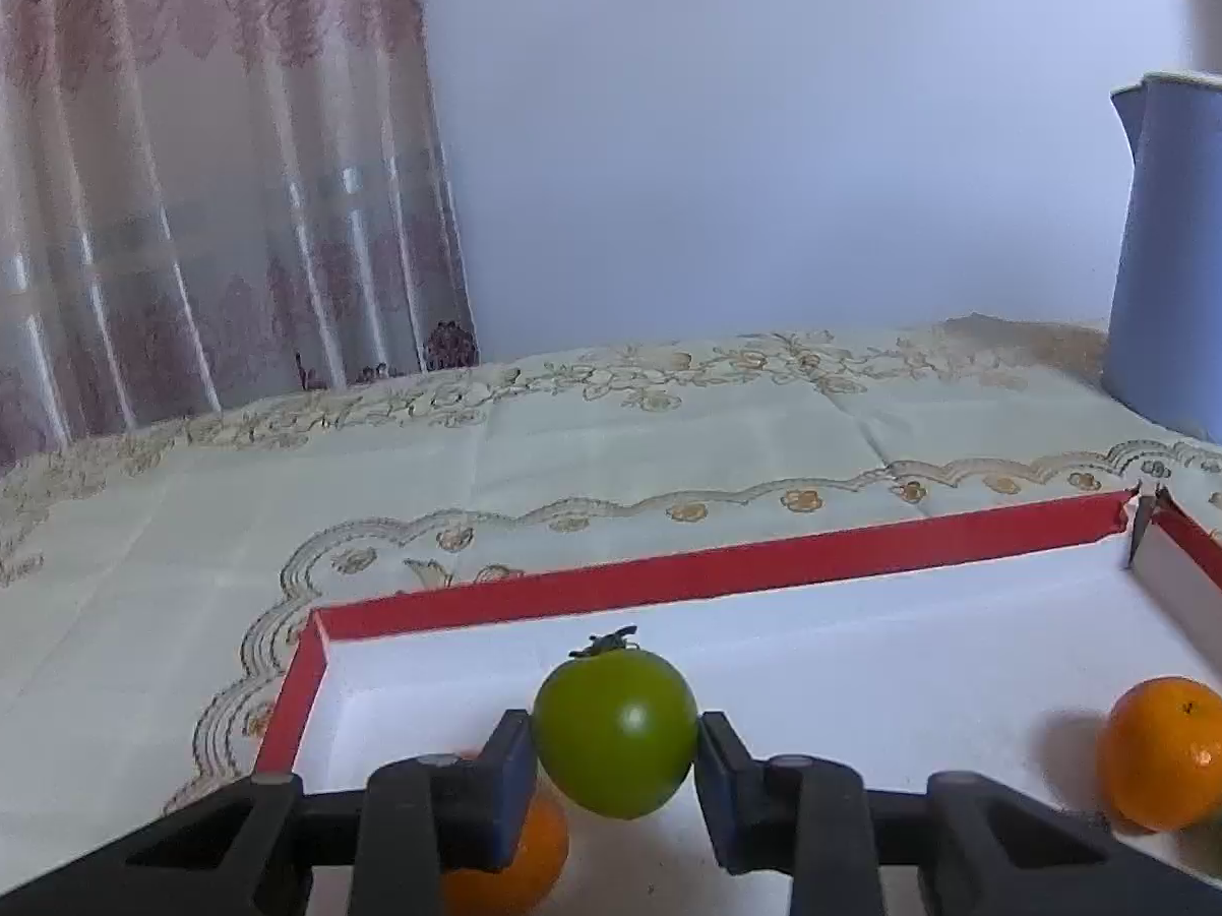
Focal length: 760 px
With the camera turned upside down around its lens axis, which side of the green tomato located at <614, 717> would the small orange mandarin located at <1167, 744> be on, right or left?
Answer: Left.
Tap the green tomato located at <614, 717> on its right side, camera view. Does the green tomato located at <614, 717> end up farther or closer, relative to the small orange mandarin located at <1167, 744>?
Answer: Farther.
